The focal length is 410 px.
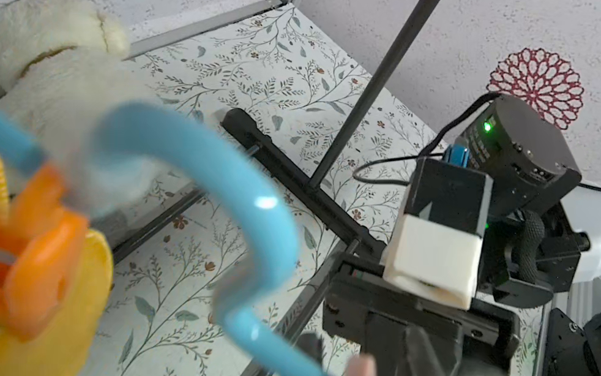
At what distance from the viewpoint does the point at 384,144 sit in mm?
746

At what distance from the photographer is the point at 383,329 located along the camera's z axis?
213mm

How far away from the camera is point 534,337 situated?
0.621 m

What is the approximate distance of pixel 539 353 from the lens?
607 mm

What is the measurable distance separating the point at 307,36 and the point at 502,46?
40.1 cm

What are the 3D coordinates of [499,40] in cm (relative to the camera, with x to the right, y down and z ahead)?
(38.0, -26.4, 70.8)

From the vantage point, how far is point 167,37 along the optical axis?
70.6cm

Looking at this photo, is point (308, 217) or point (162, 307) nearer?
point (162, 307)

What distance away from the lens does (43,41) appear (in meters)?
0.476

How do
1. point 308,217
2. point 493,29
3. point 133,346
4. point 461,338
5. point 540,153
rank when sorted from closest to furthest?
1. point 461,338
2. point 540,153
3. point 133,346
4. point 308,217
5. point 493,29

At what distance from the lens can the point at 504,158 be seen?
232 mm

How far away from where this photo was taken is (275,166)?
61.9cm

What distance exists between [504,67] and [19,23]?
0.741m

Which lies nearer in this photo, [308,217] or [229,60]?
[308,217]

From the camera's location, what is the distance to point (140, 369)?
1.406 ft

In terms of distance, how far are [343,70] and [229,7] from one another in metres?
0.254

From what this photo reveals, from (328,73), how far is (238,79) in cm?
19.1

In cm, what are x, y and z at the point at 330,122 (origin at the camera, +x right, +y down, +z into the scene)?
(5.5, -11.2, 72.9)

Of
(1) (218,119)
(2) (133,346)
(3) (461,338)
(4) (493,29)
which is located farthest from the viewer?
(4) (493,29)

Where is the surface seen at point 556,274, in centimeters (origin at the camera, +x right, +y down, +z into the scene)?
(17.1, 5.4, 26.1)

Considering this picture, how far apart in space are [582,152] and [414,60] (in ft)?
1.249

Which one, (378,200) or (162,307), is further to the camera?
(378,200)

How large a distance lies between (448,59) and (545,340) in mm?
506
